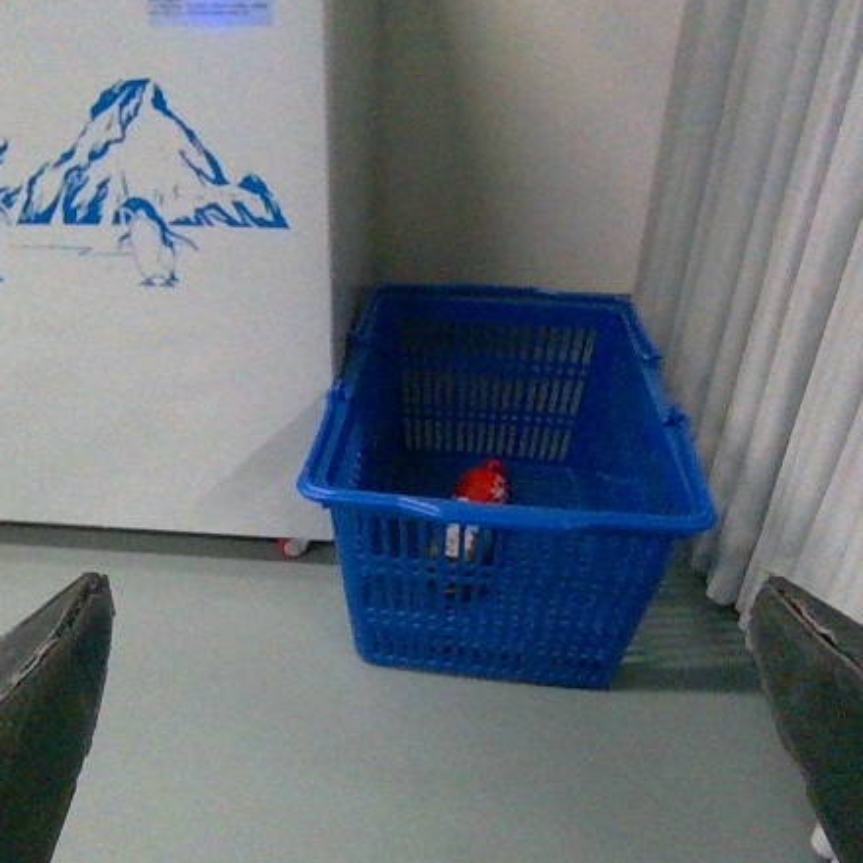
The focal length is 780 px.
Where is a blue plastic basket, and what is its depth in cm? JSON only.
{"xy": [489, 585], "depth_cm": 71.1}
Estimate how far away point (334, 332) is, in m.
0.75
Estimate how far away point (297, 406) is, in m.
0.79
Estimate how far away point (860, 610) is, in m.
0.59
